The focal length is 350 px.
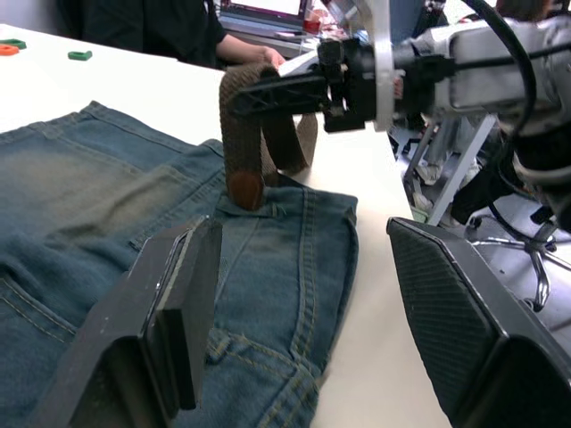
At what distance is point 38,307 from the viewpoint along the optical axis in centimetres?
20.0

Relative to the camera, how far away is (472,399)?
0.061 meters

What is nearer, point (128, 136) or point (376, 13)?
point (376, 13)

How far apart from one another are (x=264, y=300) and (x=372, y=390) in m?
0.084

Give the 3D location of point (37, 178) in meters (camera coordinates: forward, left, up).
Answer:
(0.309, 0.219, 0.032)

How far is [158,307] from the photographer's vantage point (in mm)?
57

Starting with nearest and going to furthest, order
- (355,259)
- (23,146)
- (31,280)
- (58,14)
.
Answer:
(31,280)
(355,259)
(23,146)
(58,14)

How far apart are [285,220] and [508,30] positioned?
0.674 ft

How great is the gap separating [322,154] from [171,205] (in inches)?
8.83

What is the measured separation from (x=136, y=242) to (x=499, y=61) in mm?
289

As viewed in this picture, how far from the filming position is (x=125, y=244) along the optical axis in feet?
0.847

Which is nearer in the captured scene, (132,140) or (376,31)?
(376,31)

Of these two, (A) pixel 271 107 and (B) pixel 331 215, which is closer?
(A) pixel 271 107

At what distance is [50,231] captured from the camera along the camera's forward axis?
0.830 feet

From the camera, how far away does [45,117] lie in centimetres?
41.3

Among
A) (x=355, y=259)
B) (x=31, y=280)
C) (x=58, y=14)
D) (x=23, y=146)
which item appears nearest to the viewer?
(x=31, y=280)

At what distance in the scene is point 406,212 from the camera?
1.243ft

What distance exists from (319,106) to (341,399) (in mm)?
191

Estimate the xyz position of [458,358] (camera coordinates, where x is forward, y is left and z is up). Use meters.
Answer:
(0.063, -0.032, -0.026)

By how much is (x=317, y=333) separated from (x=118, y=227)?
17.2 centimetres

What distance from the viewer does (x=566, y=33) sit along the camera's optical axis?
0.766 feet

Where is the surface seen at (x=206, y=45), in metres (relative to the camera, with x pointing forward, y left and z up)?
(0.988, 0.218, 0.479)

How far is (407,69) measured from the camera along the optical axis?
9.58 inches
